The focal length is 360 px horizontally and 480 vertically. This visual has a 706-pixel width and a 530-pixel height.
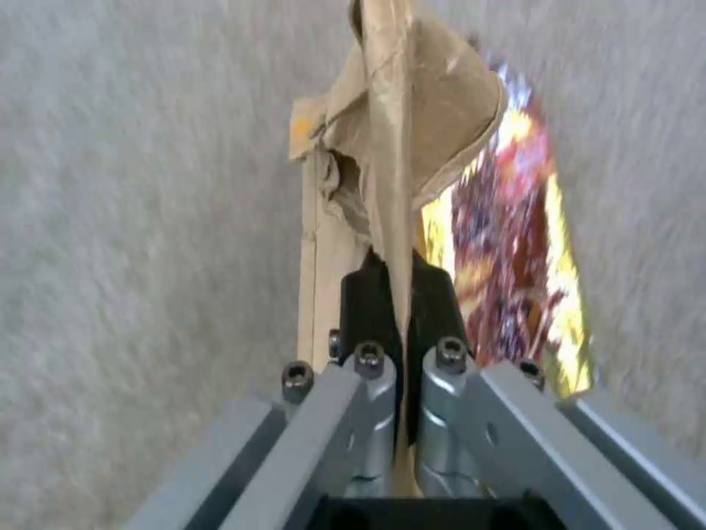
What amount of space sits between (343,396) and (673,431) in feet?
0.59

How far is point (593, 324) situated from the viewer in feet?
0.57

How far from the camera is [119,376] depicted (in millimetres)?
182

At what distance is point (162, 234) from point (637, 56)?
0.863ft

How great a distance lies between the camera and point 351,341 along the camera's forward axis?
101mm

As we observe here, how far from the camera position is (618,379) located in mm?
171

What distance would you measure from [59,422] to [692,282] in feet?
1.05

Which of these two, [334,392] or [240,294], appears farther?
[240,294]

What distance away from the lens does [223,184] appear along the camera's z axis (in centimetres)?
19.1

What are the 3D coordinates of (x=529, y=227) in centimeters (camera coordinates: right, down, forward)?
(8.1, -1.3, 16.3)

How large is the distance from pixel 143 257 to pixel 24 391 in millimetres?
78

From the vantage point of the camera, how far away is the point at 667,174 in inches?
7.13

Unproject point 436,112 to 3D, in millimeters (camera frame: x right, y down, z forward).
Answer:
(28, -38, 119)

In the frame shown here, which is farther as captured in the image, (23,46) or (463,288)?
(23,46)

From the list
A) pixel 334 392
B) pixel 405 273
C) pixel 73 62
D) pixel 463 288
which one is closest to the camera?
pixel 334 392

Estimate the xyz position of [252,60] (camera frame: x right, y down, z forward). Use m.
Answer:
(-0.056, -0.086, 0.199)

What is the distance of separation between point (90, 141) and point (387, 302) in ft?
0.62

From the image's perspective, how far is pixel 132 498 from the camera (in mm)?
175

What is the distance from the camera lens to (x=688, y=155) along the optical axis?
18.1cm

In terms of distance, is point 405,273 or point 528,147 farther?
point 528,147

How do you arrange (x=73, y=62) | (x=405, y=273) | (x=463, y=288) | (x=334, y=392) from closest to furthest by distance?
(x=334, y=392), (x=405, y=273), (x=463, y=288), (x=73, y=62)

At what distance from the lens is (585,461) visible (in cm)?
6.2

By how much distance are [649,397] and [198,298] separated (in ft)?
0.74
